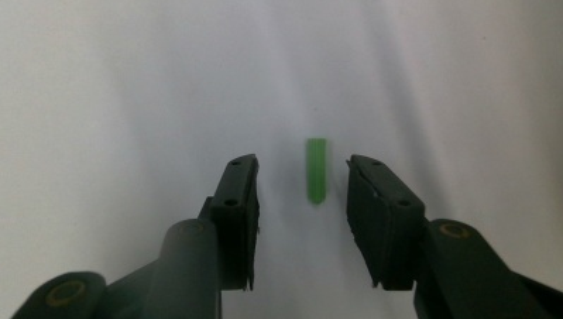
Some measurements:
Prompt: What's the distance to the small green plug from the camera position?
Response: 0.119 m.

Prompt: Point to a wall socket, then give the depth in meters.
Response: This photo doesn't show any wall socket.

